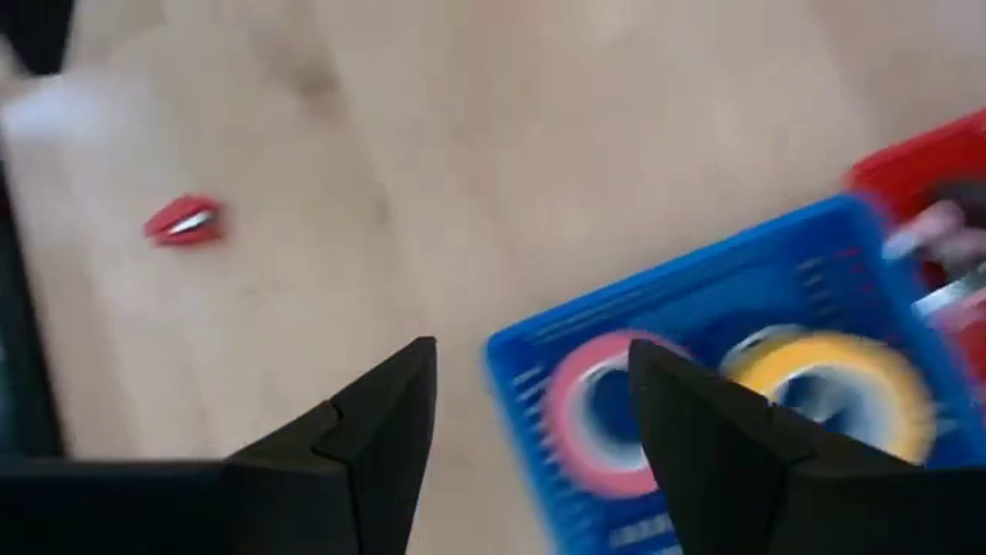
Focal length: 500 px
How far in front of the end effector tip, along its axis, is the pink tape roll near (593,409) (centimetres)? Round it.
7

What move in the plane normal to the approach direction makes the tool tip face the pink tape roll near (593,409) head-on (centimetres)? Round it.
right by 3, then down by 6

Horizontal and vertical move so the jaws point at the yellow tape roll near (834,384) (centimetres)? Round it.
right by 12, then down by 5

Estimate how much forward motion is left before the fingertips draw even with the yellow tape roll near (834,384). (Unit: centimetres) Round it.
6

